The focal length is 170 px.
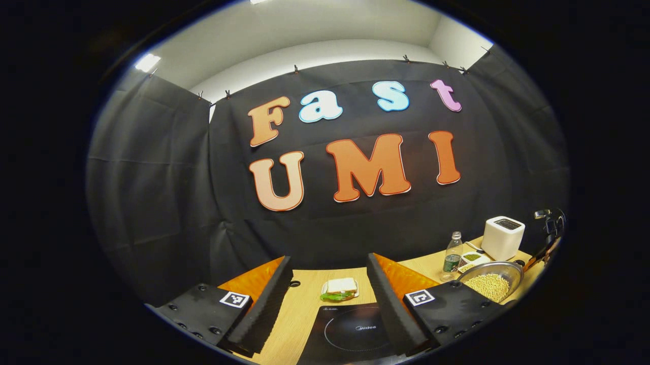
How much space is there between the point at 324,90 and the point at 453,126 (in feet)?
2.378

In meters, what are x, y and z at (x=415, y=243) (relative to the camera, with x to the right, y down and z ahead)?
(0.425, 0.320, 0.628)

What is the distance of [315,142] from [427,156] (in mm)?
527

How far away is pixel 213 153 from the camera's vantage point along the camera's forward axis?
82.2 cm

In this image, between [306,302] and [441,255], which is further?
[441,255]

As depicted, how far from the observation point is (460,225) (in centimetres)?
57.1

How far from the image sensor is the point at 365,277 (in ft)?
1.851

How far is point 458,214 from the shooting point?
58.2 cm

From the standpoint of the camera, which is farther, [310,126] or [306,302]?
[310,126]

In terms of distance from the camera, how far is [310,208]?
0.721m

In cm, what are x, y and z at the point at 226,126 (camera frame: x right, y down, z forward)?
(-63.1, -41.5, 84.7)

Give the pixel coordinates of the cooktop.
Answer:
(350, 332)

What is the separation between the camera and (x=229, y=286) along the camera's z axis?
0.258 feet

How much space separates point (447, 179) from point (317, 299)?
79.9 cm

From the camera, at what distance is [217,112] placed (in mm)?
885

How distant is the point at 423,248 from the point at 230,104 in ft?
5.014

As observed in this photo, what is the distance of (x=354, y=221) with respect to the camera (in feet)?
2.288

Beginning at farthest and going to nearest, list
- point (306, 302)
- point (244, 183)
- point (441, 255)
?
1. point (244, 183)
2. point (441, 255)
3. point (306, 302)
